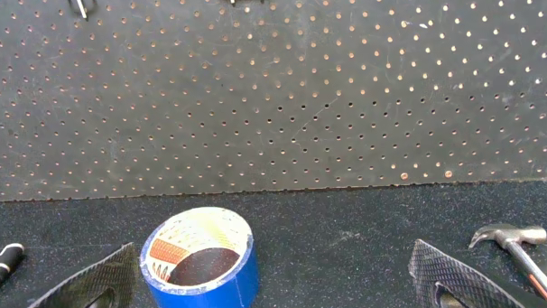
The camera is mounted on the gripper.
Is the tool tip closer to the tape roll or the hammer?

The tape roll

